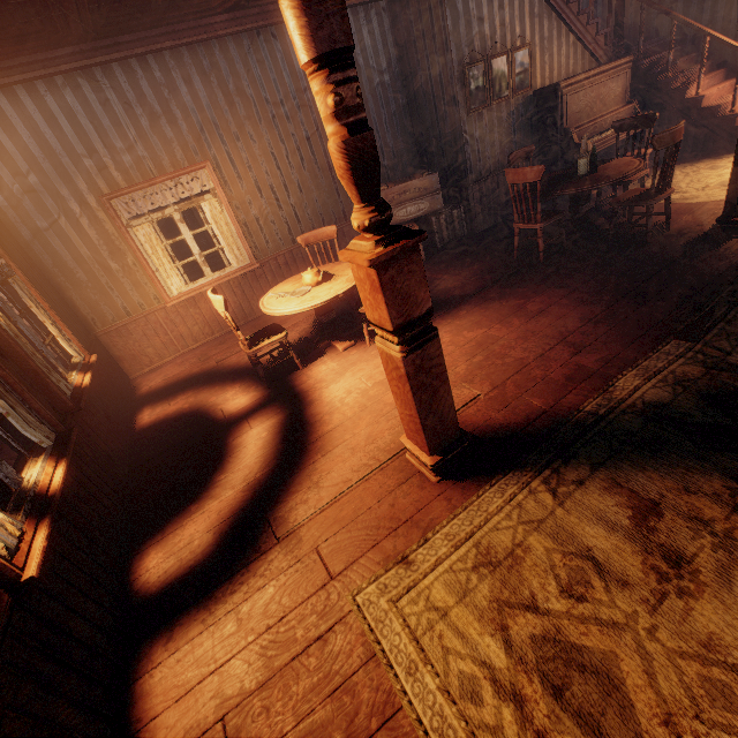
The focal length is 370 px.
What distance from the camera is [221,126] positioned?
5.47 m

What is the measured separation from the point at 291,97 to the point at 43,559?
257 inches

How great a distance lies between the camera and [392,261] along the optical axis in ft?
6.07

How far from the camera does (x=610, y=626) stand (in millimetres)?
1664

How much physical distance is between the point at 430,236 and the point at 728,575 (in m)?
6.05

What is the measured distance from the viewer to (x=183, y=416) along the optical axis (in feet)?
14.6

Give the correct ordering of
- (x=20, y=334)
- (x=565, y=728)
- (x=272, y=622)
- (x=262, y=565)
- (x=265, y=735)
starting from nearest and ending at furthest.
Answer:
(x=565, y=728)
(x=265, y=735)
(x=272, y=622)
(x=262, y=565)
(x=20, y=334)

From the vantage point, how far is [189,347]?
6.25 m

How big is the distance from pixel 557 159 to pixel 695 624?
290 inches

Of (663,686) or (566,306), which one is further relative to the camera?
(566,306)

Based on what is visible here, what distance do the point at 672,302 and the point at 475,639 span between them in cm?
350

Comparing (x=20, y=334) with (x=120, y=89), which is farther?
(x=120, y=89)

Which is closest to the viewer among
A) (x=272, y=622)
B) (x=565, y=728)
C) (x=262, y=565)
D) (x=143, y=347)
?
(x=565, y=728)

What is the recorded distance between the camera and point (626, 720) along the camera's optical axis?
1.42m

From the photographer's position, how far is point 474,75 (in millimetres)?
5781

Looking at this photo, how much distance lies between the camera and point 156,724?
190 cm

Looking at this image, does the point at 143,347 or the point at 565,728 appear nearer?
the point at 565,728

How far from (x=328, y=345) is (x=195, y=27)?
15.0 feet

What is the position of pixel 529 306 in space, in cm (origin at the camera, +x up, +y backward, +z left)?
(71, -420, -183)

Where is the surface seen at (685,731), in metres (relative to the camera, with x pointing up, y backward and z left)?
(-1.33, -1.36, -1.16)

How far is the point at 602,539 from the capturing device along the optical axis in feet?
6.44

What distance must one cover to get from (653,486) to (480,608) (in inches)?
47.7

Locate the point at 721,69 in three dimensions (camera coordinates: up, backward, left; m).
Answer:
(5.61, -6.91, -6.60)
